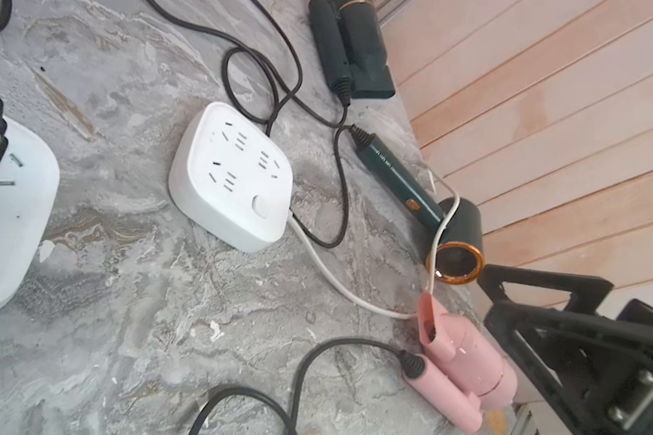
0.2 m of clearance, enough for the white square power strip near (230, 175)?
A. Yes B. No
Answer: A. Yes
